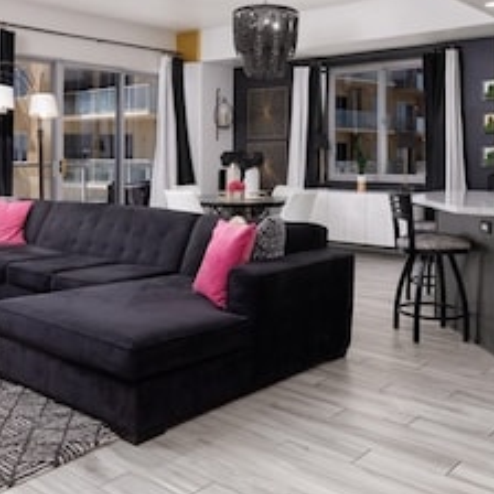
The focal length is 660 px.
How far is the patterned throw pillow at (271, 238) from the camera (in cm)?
363.7
